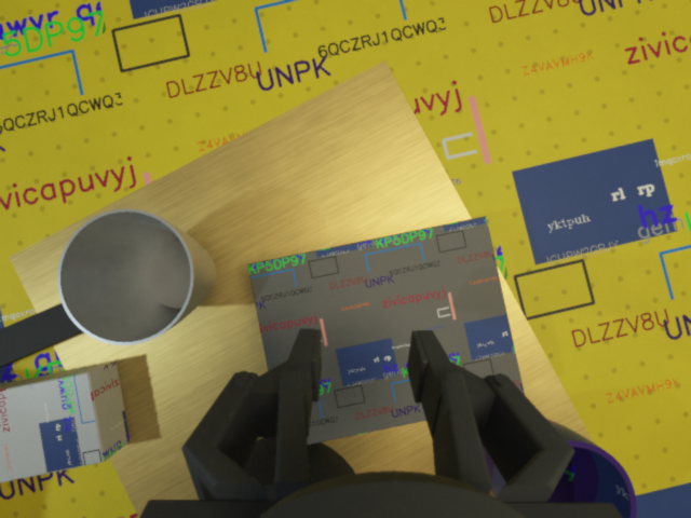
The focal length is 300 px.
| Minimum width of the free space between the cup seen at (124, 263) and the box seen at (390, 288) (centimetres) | 2.3 cm |
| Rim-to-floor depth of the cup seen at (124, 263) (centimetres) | 4.9 cm |
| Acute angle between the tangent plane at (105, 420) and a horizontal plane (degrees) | 90° |
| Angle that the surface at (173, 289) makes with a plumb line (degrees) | 90° |
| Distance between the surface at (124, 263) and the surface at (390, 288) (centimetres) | 17.0 cm |
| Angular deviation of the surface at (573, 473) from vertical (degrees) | 15° |
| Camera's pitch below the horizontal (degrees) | 88° |
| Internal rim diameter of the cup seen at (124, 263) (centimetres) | 6.8 cm |
